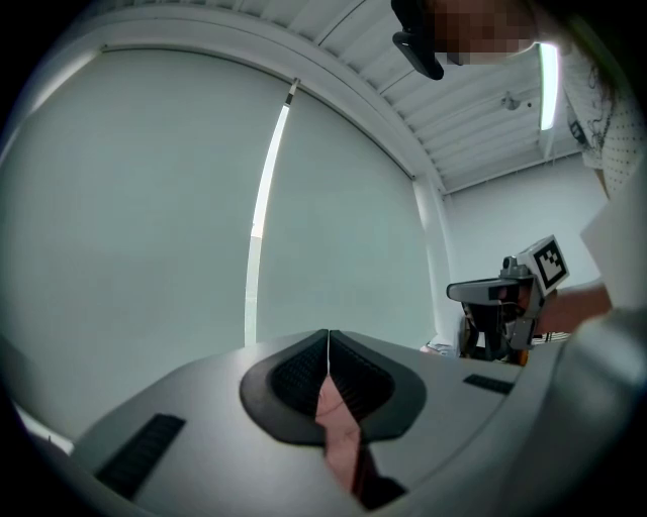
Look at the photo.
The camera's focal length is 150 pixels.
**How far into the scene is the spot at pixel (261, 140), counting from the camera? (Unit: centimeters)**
I'd estimate 53.5 cm.

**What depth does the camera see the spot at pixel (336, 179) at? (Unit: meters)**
Maybe 0.785 m.

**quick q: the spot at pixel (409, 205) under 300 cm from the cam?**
Yes.

